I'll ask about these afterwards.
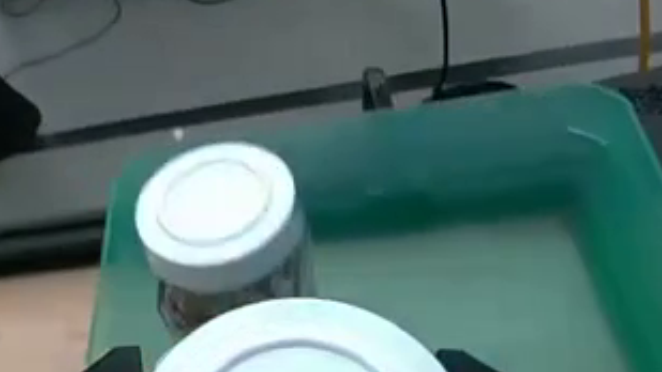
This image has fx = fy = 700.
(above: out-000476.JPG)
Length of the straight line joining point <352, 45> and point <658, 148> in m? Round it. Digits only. 1.6
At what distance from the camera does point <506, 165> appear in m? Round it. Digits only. 0.3
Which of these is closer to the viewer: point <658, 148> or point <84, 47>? point <658, 148>
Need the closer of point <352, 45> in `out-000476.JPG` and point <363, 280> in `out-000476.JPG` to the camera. point <363, 280> in `out-000476.JPG`
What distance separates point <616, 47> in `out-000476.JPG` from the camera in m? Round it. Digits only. 1.7
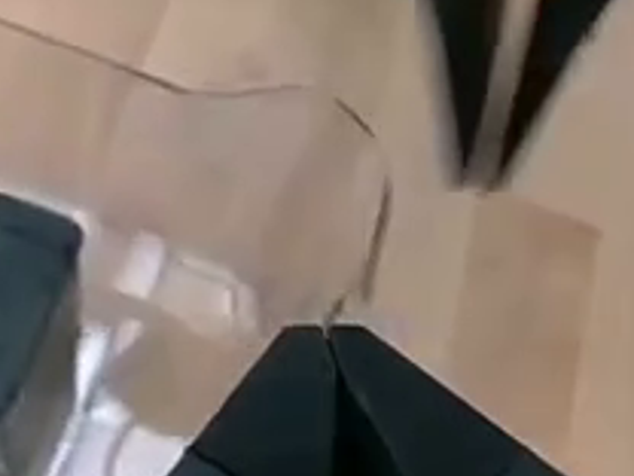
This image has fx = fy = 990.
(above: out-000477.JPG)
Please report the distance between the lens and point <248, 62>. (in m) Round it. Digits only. 0.4
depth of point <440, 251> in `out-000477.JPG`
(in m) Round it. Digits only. 0.4
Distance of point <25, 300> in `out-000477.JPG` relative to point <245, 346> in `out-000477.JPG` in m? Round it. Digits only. 0.1
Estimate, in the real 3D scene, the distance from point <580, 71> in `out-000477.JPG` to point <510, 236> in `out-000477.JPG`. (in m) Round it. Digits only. 0.1
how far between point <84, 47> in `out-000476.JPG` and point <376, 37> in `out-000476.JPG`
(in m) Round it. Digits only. 0.9
